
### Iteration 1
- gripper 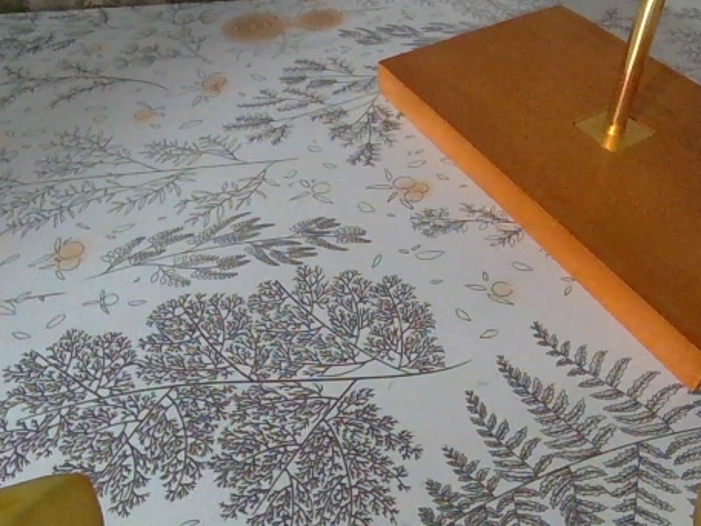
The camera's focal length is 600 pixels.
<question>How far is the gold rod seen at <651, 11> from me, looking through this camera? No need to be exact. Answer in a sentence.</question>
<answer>I'd estimate 22 cm.</answer>
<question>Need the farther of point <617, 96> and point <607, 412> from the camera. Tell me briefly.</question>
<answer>Looks like point <617, 96>.</answer>
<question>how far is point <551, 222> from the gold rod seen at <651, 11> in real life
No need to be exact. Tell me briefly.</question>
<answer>Roughly 9 cm.</answer>
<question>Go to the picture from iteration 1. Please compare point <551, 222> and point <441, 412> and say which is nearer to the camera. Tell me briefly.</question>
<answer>Point <441, 412>, by the look of it.</answer>

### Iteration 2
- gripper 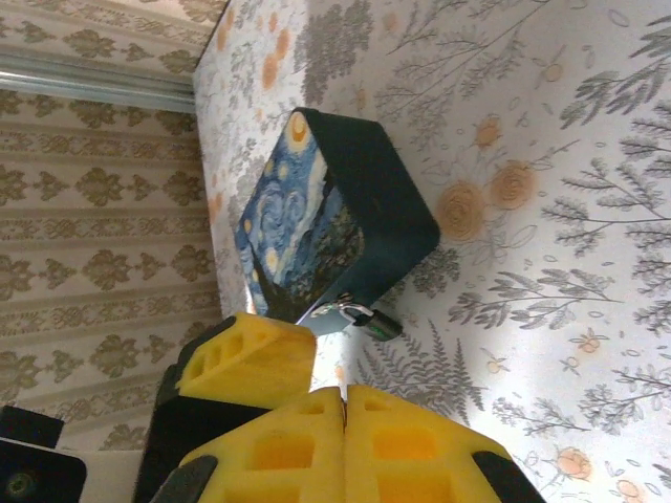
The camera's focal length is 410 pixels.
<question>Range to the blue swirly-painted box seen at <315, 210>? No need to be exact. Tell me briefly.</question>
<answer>Somewhere near 29 cm.</answer>

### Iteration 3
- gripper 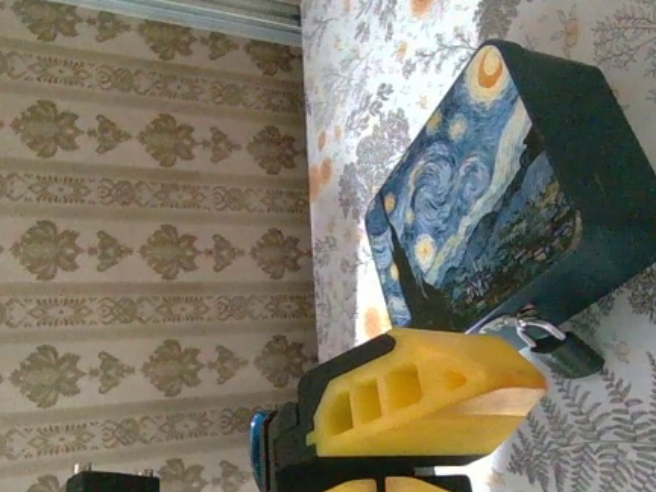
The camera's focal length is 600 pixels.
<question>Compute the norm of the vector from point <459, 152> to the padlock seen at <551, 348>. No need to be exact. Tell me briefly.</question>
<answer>approx 12 cm</answer>
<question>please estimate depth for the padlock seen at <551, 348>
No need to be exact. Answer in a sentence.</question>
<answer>The padlock seen at <551, 348> sits about 32 cm away.</answer>
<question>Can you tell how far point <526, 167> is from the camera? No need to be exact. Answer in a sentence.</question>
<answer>The camera is 28 cm from point <526, 167>.</answer>
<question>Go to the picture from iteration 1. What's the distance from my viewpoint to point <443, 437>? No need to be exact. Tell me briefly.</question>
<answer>Looks like 19 cm.</answer>

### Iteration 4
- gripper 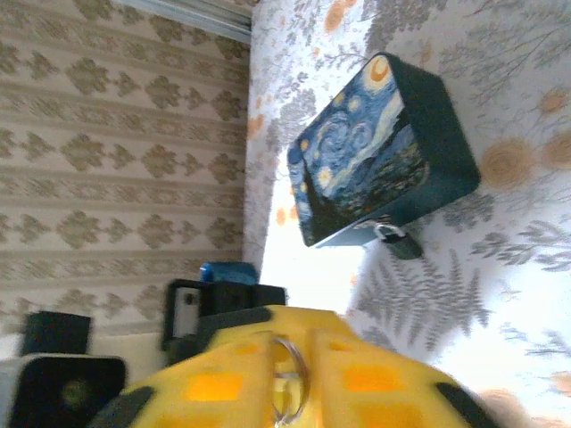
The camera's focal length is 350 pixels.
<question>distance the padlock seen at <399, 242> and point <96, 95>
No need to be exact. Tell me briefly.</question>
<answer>Approximately 61 cm.</answer>
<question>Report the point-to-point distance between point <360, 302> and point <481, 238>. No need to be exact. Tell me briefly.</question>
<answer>Roughly 17 cm in a straight line.</answer>
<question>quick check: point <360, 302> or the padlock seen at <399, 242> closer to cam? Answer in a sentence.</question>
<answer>The padlock seen at <399, 242> is the nearer one.</answer>

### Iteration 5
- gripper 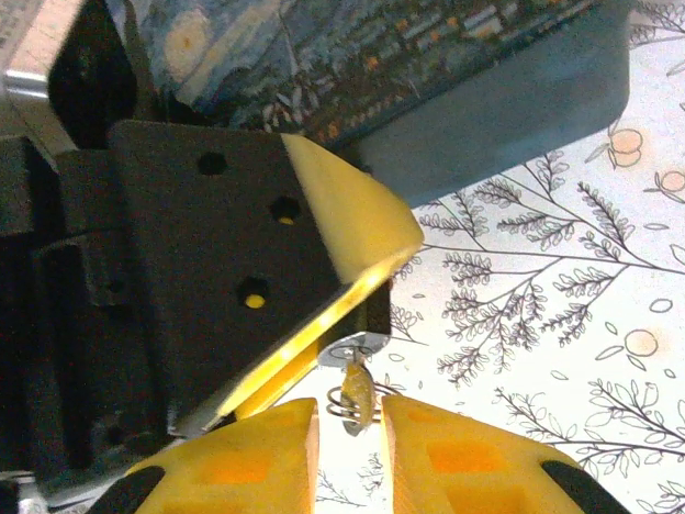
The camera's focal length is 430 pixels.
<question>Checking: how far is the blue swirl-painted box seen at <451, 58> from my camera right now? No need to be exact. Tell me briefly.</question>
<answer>Estimated at 9 cm.</answer>

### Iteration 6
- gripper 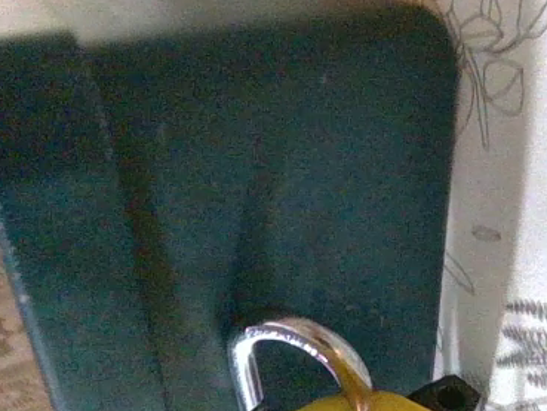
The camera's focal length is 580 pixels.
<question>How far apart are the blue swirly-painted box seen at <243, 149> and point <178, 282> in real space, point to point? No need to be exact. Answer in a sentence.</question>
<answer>It's about 2 cm.</answer>
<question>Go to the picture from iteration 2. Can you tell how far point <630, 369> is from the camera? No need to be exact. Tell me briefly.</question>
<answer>About 20 cm.</answer>
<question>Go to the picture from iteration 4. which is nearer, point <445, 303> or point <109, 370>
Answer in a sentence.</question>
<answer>It's point <109, 370>.</answer>
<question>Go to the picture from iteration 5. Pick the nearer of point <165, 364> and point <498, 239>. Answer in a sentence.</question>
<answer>Point <165, 364> is closer.</answer>
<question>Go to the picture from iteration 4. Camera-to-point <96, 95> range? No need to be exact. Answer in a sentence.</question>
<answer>It's 65 cm away.</answer>
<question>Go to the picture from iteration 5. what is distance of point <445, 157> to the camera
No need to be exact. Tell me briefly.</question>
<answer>Close to 12 cm.</answer>
